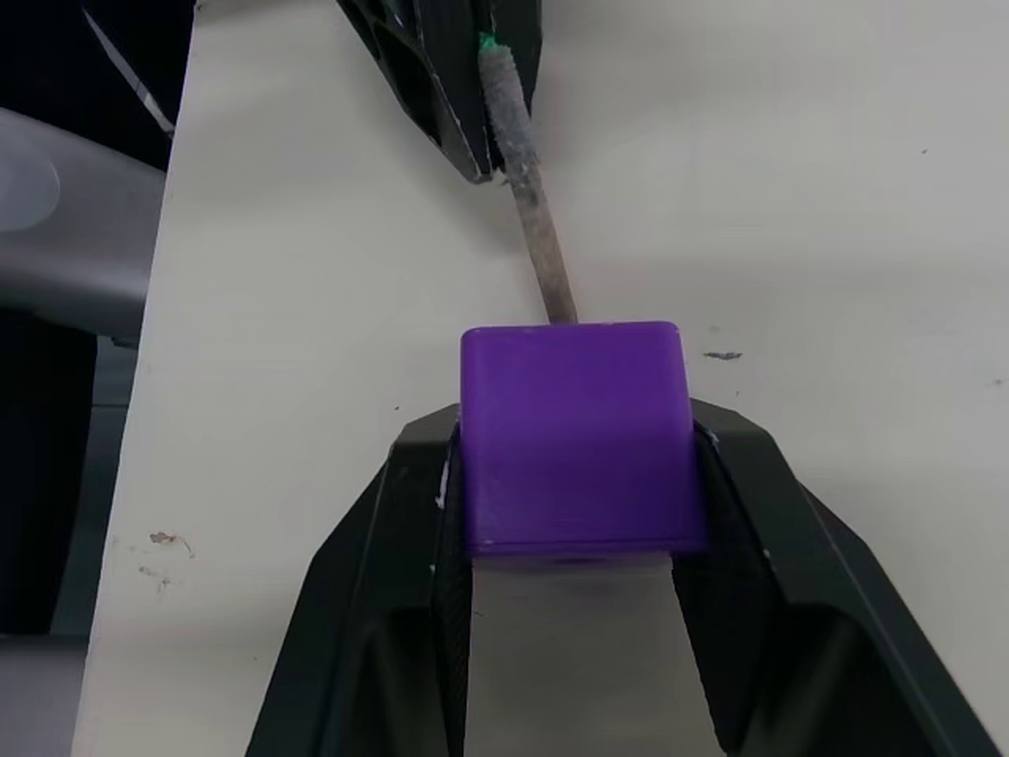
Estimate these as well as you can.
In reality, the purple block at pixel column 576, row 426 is 2.8 cm wide.
